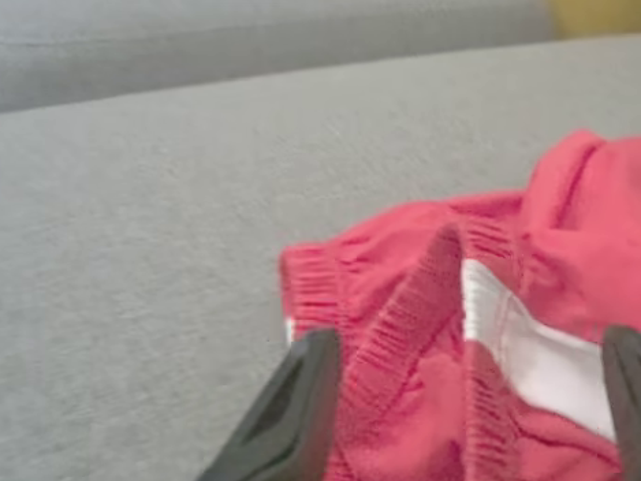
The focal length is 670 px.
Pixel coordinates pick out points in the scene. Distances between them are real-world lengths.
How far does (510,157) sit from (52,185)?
212mm

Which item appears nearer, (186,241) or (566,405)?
(566,405)

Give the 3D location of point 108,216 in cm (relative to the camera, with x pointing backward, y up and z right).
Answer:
(-29.5, 0.9, -8.3)

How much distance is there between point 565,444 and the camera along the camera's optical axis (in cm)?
15.4

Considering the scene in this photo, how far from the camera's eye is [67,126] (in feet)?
1.20

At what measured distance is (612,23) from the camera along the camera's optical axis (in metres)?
0.69

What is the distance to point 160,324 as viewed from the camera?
24.7 centimetres

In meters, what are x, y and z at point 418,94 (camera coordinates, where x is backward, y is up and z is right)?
(-0.401, 0.086, 0.059)

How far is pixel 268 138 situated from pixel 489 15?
1.289 feet

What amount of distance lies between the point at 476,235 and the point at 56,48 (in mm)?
445

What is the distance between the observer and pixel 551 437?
154mm

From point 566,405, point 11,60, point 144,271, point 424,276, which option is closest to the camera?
point 566,405

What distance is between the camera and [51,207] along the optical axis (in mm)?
301

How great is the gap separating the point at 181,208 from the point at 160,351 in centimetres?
8.0

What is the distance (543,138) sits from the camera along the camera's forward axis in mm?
358

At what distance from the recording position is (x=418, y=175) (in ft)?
1.06

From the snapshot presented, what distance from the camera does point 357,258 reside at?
0.735 feet

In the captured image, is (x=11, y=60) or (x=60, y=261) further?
(x=11, y=60)

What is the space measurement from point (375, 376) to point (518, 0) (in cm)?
59.5

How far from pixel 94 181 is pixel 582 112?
270mm

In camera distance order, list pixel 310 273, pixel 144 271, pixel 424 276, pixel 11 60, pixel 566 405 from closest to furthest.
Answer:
1. pixel 566 405
2. pixel 424 276
3. pixel 310 273
4. pixel 144 271
5. pixel 11 60

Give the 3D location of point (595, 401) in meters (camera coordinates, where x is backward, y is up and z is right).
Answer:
(-0.158, -0.041, 0.069)

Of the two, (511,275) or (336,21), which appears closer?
(511,275)
